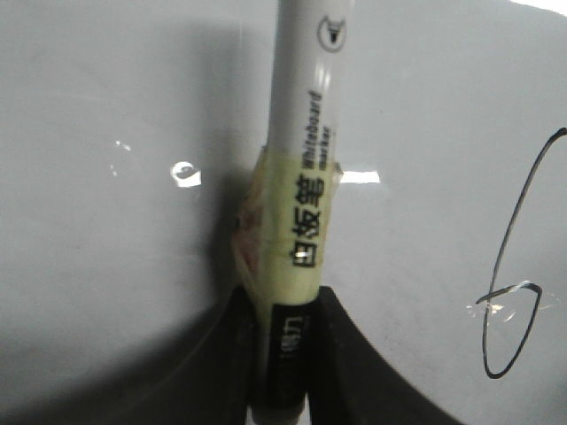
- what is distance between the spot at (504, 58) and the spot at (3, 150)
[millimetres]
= 143
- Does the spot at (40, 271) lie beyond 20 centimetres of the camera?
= No.
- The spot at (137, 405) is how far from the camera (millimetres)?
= 65
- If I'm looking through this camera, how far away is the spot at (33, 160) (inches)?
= 3.7
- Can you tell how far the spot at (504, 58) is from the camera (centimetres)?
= 14.2
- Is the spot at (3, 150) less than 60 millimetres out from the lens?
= No.
